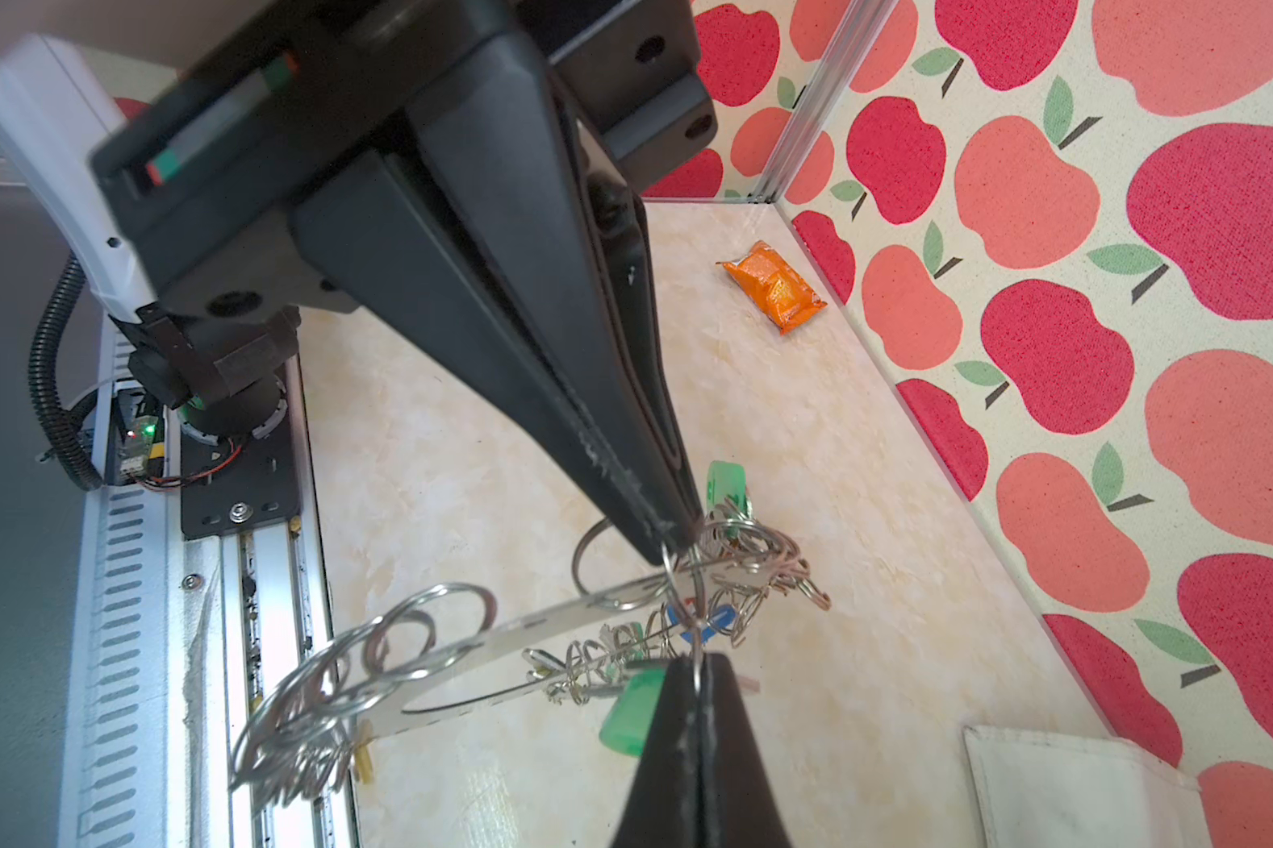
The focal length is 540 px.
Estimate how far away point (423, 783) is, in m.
0.375
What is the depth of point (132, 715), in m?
0.341
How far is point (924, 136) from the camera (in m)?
0.752
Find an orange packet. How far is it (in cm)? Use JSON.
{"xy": [765, 279], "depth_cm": 75.6}
